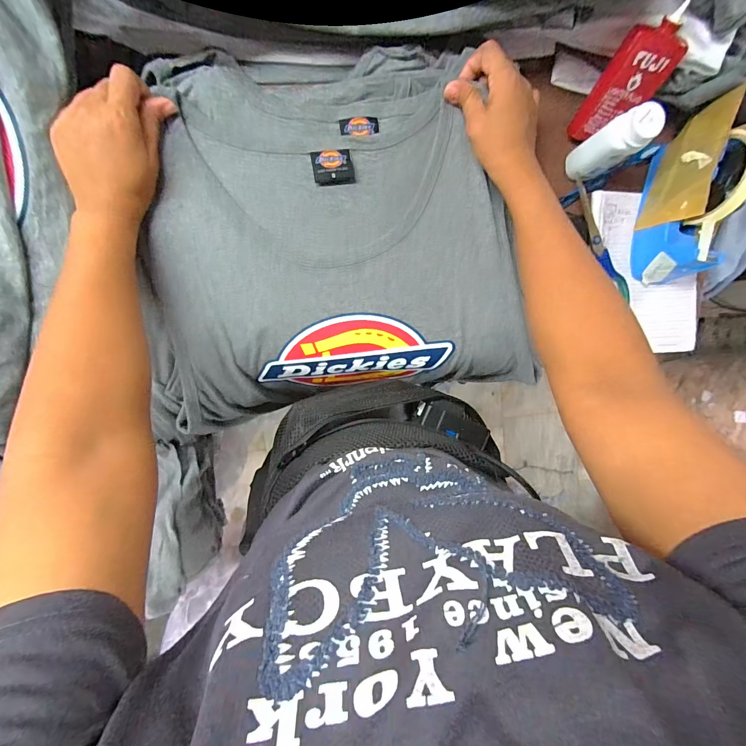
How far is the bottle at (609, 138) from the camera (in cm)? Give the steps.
Edges: (566, 175), (664, 109)
Real size ≈ 12.8 cm
Apparent size = sqrt((664 - 566)^2 + (175 - 109)^2) = 118 px
Focal length ≈ 350 px
Depth = focal length * real size / apparent size = 350 * 12.8 / 118 = 38.0 cm
